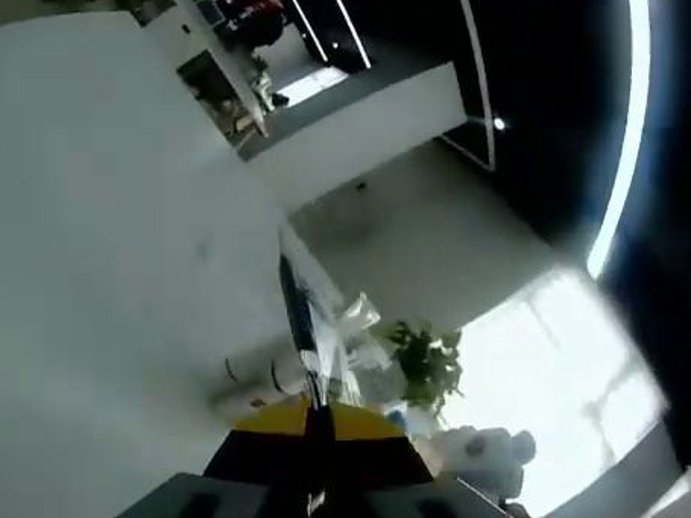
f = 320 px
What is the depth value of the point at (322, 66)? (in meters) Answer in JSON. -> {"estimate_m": 5.418}
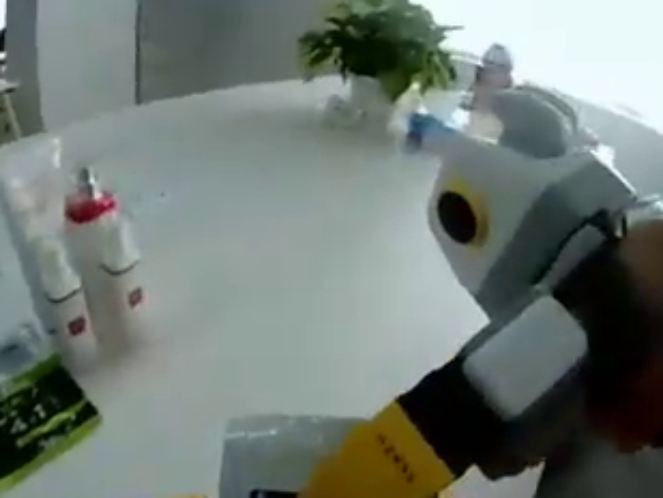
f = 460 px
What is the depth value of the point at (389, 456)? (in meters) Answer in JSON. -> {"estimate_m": 0.088}
